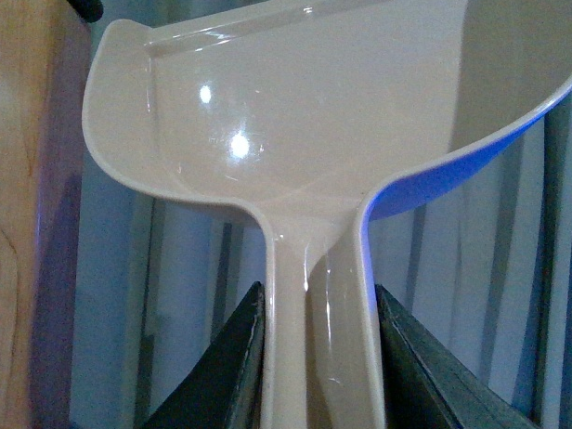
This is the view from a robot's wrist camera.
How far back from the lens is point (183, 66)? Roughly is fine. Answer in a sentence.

The z-distance from the camera to point (183, 66) is 22 cm.

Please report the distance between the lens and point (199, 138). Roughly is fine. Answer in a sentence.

The distance from the camera to point (199, 138) comes out to 21 cm.

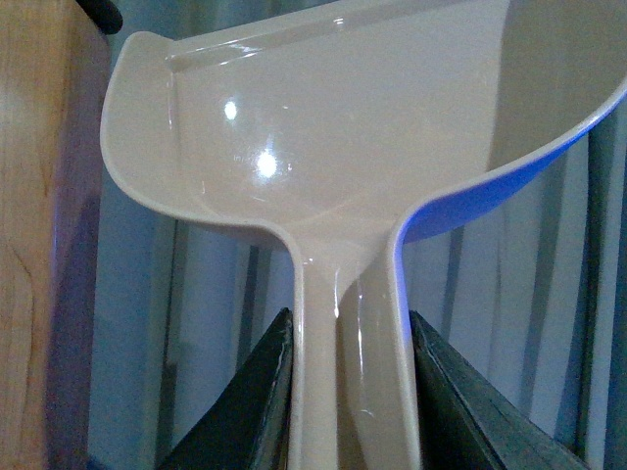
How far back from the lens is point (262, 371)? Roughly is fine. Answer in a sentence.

The z-distance from the camera to point (262, 371) is 7 cm.

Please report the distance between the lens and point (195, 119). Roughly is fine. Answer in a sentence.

The distance from the camera to point (195, 119) comes out to 21 cm.

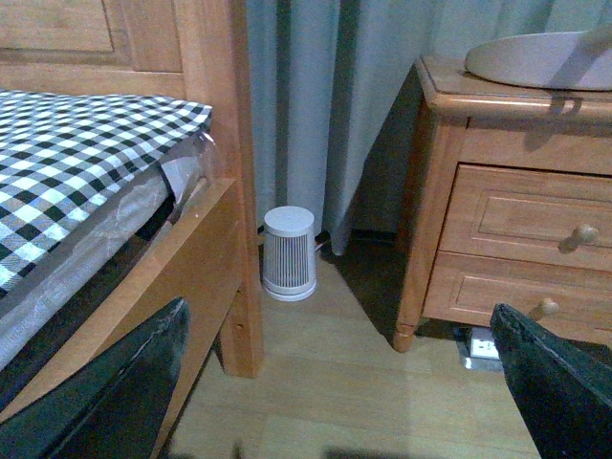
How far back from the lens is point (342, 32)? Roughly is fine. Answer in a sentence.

The z-distance from the camera to point (342, 32) is 79 cm.

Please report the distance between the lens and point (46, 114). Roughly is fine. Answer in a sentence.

The distance from the camera to point (46, 114) comes out to 36 cm.

